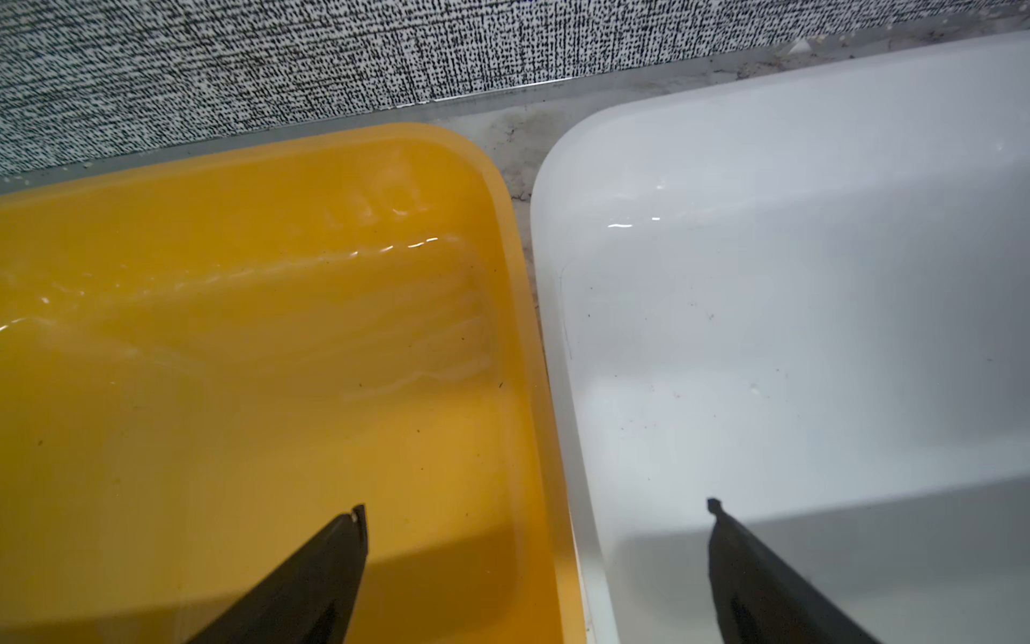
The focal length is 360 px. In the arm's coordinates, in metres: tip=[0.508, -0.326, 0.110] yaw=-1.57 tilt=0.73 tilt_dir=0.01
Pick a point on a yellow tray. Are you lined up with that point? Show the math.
Yellow tray: pixel (273, 354)
Going straight down, the gripper lands at: (527, 483)
Offset right in the picture ≈ -0.145 m
Offset up in the picture ≈ 0.064 m
Picture right, in the arm's axes = (cos(yaw), sin(yaw)) = (cos(-1.57), sin(-1.57)) = (0.001, -1.000)
Picture up, in the arm's axes = (-sin(yaw), cos(yaw)) = (1.000, 0.001)
Move = offset right × picture right + offset up × picture up = -0.145 × (0.001, -1.000) + 0.064 × (1.000, 0.001) = (0.064, 0.145) m
Goal = tip + move = (0.508, -0.326) + (0.064, 0.145) = (0.572, -0.181) m
Length of the move = √(0.064² + 0.145²) = 0.158 m
Lined up (within 0.02 m)? 0.158 ≥ 0.02, so no
